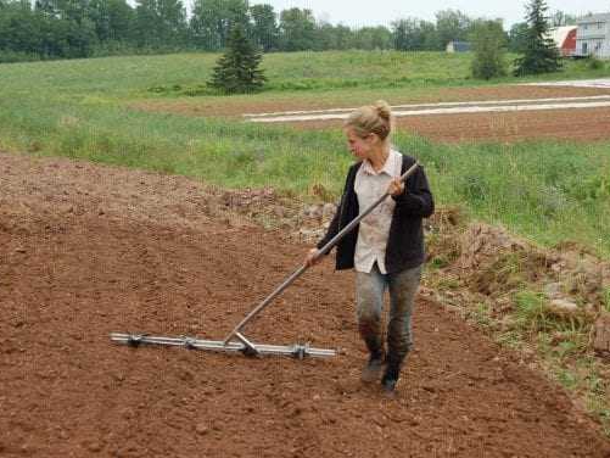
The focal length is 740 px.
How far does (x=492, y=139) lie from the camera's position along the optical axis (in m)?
18.6

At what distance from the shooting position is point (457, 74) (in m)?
52.8

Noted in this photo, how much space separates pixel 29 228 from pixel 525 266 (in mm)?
5026

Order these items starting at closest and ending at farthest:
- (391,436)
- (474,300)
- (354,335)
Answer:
(391,436)
(354,335)
(474,300)

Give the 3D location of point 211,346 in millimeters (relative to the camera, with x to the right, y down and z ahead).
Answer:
(-641, 804, 5083)

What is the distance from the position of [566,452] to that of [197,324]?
281cm

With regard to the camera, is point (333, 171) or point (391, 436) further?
point (333, 171)

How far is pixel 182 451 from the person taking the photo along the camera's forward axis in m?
3.72

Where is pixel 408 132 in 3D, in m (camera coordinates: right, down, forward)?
(2.87, -2.68, 20.53)

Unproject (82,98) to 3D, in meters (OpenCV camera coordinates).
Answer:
(-10.73, -6.30, 35.86)

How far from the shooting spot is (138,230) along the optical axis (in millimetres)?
8377

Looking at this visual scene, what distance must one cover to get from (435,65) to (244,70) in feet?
75.4

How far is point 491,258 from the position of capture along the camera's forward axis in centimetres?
715

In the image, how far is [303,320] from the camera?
5.98m

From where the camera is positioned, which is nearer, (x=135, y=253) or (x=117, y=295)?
(x=117, y=295)

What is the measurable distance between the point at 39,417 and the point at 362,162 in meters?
2.22

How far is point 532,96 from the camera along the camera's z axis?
34.2 meters

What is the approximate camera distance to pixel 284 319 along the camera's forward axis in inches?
235

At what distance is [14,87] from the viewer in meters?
46.7

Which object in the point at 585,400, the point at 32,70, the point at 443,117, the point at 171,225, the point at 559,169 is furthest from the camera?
the point at 32,70

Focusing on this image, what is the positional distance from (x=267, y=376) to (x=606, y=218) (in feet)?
18.2

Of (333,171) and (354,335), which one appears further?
(333,171)

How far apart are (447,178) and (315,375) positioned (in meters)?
6.79
